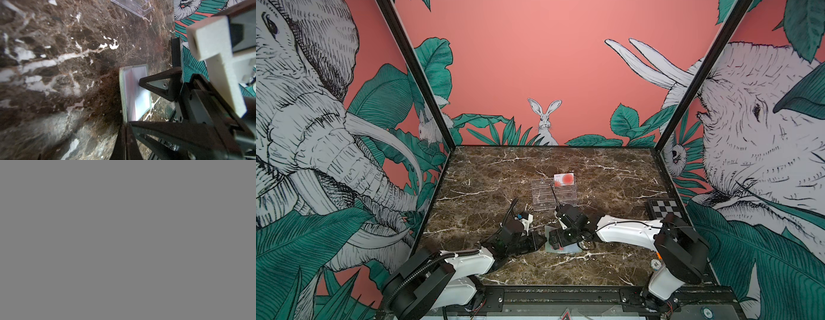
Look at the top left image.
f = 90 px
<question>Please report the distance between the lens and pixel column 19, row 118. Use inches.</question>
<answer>about 2.6 in</answer>
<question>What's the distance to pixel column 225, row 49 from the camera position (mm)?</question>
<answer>about 72 mm</answer>
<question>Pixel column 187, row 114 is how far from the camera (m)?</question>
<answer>about 0.136 m</answer>
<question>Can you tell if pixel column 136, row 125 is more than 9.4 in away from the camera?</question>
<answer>no</answer>
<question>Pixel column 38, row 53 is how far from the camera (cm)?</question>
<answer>about 7.4 cm</answer>
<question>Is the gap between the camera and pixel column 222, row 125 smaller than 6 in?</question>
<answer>yes</answer>
